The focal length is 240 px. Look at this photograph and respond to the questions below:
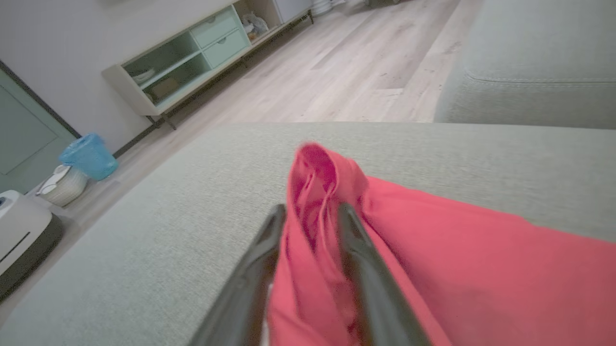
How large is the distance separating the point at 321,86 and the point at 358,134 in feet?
3.846

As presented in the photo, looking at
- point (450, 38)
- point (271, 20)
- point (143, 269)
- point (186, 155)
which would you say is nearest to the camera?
point (143, 269)

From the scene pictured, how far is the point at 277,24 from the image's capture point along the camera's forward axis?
7.310ft

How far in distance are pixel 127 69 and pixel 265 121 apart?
44.56 inches

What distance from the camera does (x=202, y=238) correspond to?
225 mm

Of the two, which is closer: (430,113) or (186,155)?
(186,155)

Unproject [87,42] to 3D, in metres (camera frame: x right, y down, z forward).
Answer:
(-1.419, -0.961, 1.435)

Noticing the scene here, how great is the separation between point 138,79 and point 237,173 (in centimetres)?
180.3

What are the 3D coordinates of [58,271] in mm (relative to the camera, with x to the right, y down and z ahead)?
(-334, 107, 300)

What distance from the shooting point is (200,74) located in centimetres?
179.9

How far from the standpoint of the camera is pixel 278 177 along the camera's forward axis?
0.253 metres

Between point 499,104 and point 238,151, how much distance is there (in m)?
0.370

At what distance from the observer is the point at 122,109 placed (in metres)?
1.659

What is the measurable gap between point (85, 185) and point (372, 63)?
1961mm

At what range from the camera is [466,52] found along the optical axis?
1.277 feet

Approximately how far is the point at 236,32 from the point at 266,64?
1.063ft

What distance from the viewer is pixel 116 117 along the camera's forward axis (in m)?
1.641

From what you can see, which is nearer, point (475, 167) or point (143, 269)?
point (475, 167)

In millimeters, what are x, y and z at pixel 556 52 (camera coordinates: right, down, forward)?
(318, -180, 283)

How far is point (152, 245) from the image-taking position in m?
0.248

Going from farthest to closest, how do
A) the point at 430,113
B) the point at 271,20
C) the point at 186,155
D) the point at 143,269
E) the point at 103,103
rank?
the point at 271,20 → the point at 103,103 → the point at 430,113 → the point at 186,155 → the point at 143,269

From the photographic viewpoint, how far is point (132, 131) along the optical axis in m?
1.734

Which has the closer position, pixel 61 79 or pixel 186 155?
pixel 186 155
